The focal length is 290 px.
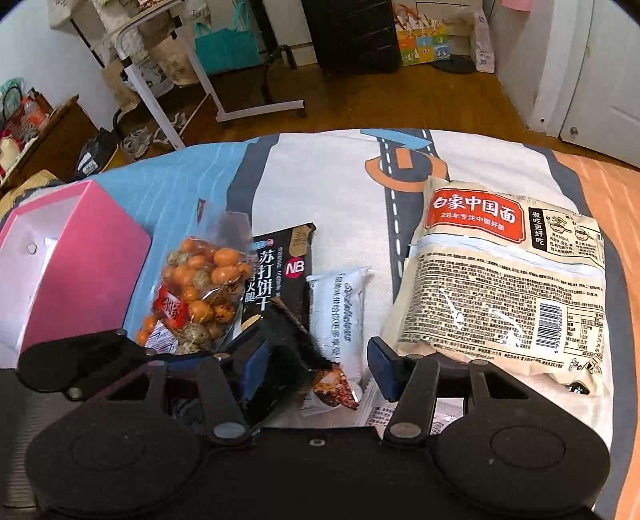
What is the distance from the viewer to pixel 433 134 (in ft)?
0.949

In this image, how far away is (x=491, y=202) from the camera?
6.94 inches

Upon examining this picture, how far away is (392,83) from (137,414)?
1.395 m

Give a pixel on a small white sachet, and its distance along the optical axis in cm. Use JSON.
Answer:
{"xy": [340, 316], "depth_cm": 17.9}

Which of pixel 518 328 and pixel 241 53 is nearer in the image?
pixel 518 328

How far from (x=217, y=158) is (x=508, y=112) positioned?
1175 mm

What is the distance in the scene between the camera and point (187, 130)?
2.971 feet

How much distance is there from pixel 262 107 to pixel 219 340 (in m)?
1.127

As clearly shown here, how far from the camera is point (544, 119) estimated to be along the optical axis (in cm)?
74.8

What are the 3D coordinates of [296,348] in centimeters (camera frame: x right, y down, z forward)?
(-1.1, 3.9, 16.3)

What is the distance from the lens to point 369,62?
106.4 centimetres

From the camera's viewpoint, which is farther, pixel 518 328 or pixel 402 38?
pixel 402 38

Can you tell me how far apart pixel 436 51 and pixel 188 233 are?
1465mm

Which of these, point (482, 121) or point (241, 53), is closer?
point (482, 121)

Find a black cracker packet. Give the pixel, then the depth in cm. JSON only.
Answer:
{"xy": [280, 276], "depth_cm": 22.4}

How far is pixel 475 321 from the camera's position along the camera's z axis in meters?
0.148

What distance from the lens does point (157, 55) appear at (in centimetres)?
93.3

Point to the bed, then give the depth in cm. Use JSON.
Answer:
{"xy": [344, 180], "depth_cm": 27.2}

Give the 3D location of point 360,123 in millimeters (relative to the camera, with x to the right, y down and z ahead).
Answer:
(160, -564, 976)

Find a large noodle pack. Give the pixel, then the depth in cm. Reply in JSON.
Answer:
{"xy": [508, 288], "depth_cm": 14.7}

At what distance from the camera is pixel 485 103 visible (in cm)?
92.5
